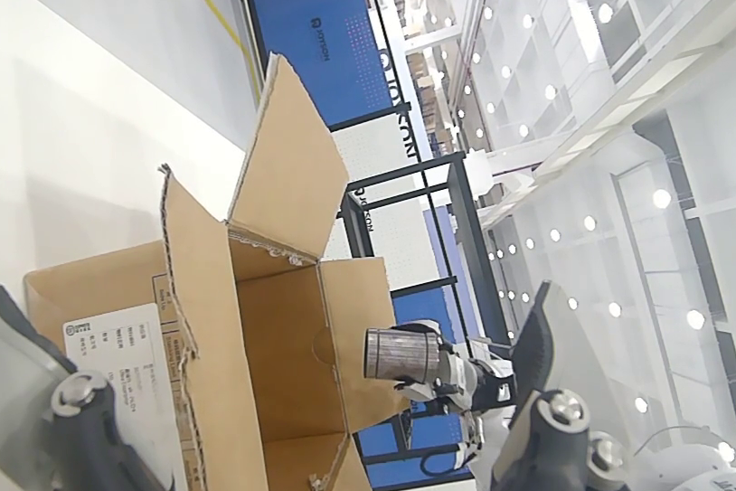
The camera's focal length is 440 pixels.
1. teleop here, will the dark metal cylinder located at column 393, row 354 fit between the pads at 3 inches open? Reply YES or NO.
YES
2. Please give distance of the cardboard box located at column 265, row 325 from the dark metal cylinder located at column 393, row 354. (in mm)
Just about 208 millimetres.
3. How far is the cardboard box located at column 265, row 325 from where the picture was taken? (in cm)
Around 58.2 centimetres.
